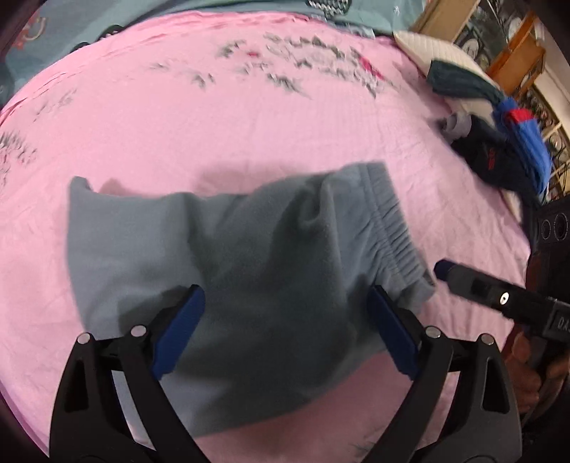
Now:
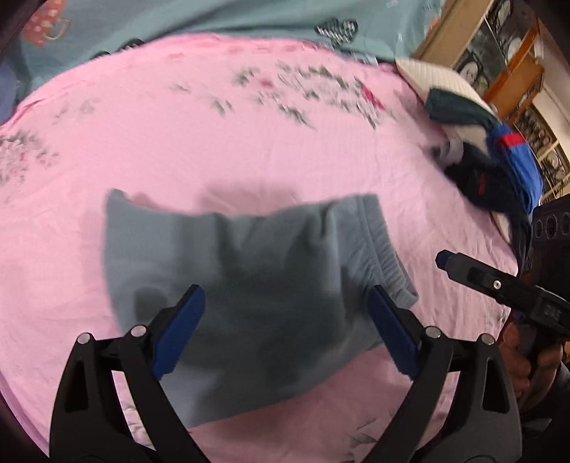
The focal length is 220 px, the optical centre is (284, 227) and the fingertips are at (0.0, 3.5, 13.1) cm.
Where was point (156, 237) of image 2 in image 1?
[119, 226]
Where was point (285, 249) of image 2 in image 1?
[270, 232]
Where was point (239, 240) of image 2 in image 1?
[212, 225]
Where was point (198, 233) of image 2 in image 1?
[164, 218]
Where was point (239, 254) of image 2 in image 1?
[212, 241]
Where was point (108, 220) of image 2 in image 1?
[70, 212]
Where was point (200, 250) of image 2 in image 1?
[167, 239]
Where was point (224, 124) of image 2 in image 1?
[206, 97]
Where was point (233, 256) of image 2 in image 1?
[206, 244]
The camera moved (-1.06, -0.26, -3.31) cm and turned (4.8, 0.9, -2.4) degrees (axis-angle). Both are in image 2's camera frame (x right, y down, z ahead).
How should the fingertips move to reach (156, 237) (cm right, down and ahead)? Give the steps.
Same point in image 1: (119, 226)
Lens distortion: too large to triangulate
Depth by eye ≈ 14.3 cm
Right of the camera ≈ -9.5 cm
Down from the camera ≈ 0.8 cm
From the fingertips = (right, down, depth) - fingertips = (-9.5, 0.8, 14.3) - (0.0, 3.5, 13.1) = (-9.5, -2.7, 1.2) cm
Between the fingers? no
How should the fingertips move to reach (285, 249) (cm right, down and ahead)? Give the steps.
Same point in image 1: (270, 232)
Lens distortion: small
Corrected for the turn = (270, 232) rotated by (-4.8, -0.9, 2.4) degrees = (266, 250)
Disparity in x = 266 - 285 = -19 px
Pixels from centre = 266 - 284 = -18 px
Depth = (focal length · move right - pixels from centre · move ahead) / disparity = (220 · (-1.06) - (-18) · (-3.31)) / (-19) = (-233.2 - 59.58) / (-19) = -292.78 / (-19) = 15.4 cm
Right of the camera = (x - centre x) · depth / focal length = (285 - 284) · 15.4 / 220 = 0.1 cm
Down from the camera = (y - centre y) · depth / focal length = (249 - 227) · 15.4 / 220 = 1.5 cm
From the fingertips = (right, down, depth) - fingertips = (0.1, 1.5, 15.4) - (0.0, 3.5, 13.1) = (0.1, -2.0, 2.3) cm
Between the fingers? no
